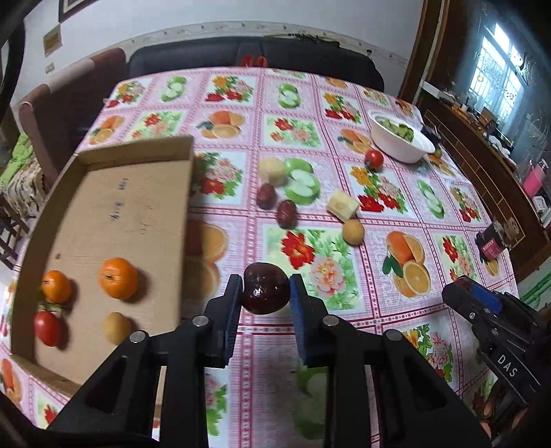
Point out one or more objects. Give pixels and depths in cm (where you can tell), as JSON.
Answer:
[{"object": "dark red jujube", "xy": [264, 293], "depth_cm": 11.1}, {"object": "bench", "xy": [344, 69], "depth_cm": 108.9}, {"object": "pale round fruit", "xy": [117, 327], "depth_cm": 12.0}, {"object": "yellow-brown round fruit", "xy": [353, 232], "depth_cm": 20.7}, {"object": "small tomato", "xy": [47, 327]}, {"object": "cardboard box", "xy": [138, 193], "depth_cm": 22.6}]

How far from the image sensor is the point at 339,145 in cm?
32.8

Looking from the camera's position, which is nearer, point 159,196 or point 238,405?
point 238,405

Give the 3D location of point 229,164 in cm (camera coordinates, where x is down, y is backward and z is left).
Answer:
(-8.3, -27.5, 4.8)

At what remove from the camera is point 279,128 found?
338 mm

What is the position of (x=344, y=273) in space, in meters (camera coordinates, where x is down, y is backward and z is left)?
(0.048, -0.198, -0.080)

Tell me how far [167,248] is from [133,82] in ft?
1.49

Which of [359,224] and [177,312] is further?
[359,224]

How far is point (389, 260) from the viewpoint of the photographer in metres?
0.21

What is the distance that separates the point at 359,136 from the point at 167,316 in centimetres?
42.4

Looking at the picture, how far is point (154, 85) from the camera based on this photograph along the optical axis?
35.0 cm

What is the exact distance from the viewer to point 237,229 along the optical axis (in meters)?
0.22

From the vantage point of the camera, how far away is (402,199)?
10.82 inches

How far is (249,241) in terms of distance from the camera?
211mm

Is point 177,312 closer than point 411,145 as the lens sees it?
Yes

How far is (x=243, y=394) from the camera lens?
12.6cm

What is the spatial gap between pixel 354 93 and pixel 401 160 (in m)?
0.24

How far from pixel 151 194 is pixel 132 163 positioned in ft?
0.28
